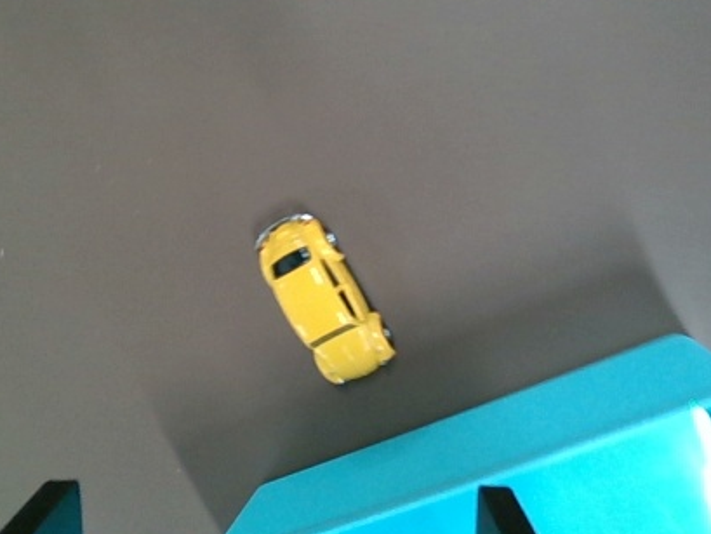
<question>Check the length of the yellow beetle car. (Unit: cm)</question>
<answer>10.7</answer>
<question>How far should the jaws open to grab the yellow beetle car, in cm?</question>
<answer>4.5</answer>
